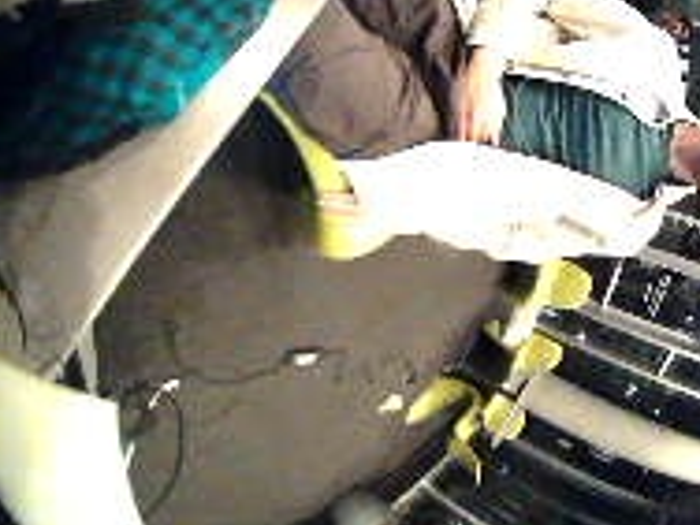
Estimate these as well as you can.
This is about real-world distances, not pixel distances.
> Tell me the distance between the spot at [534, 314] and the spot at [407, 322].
about 7.1 feet
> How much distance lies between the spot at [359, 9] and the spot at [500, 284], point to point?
about 8.7 feet
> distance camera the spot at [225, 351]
about 3.5 feet
